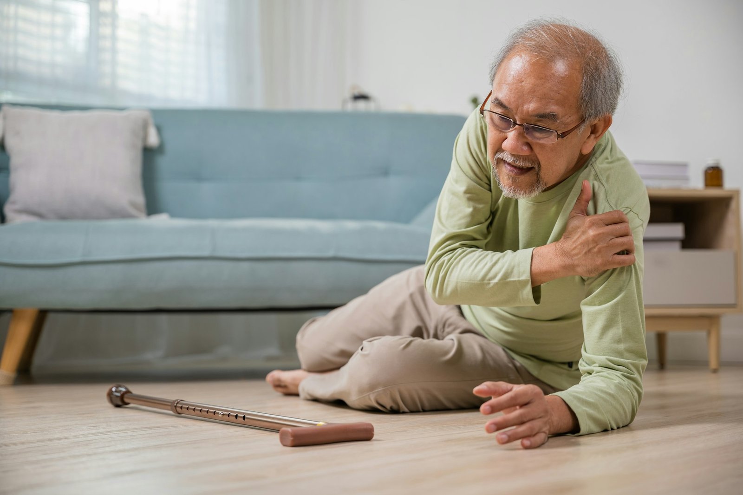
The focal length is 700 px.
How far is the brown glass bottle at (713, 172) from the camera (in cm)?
274.6
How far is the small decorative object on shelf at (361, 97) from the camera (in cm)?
377.0
